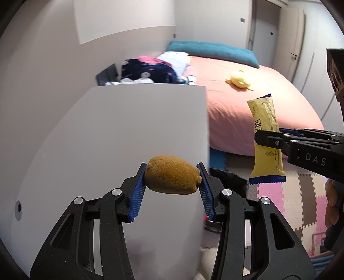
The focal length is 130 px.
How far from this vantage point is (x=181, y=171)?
9.7cm

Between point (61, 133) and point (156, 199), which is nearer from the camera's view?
point (156, 199)

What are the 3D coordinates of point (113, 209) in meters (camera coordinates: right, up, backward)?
(-0.033, -0.039, -0.060)

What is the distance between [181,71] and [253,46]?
3.72 meters

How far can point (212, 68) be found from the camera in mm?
1309

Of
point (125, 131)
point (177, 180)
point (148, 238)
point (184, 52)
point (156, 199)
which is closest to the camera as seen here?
point (177, 180)

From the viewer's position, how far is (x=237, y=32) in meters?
1.93

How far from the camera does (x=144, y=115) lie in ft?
1.12

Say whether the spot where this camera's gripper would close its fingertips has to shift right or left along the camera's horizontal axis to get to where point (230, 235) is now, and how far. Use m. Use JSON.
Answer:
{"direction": "right", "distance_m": 0.026}

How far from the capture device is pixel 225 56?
61.46 inches

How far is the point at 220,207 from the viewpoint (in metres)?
0.07

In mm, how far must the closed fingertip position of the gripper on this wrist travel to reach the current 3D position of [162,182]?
37

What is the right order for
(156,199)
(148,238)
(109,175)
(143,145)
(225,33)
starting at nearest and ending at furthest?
(148,238) < (156,199) < (109,175) < (143,145) < (225,33)

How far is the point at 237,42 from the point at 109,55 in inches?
112.09

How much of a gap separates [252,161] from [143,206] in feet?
3.82

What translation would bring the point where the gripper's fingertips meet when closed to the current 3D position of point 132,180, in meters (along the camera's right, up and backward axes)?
(-0.029, 0.003, 0.040)

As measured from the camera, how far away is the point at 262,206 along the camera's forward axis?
5.7cm

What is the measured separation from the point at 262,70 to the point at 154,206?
2180 mm

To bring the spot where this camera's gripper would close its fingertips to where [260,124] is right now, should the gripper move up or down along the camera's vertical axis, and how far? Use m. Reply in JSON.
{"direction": "up", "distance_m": 0.052}

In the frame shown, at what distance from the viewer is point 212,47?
156.7cm

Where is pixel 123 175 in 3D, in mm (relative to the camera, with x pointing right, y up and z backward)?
(-91, -70, -227)

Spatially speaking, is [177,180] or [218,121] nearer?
[177,180]

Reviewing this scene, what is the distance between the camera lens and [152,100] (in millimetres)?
386

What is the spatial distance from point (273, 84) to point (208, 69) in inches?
32.84

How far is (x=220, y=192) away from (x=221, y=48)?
6.895ft

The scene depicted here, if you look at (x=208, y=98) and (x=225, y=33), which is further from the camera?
(x=225, y=33)

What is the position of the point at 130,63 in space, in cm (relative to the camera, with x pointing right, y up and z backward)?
(-22.9, 40.2, -61.7)
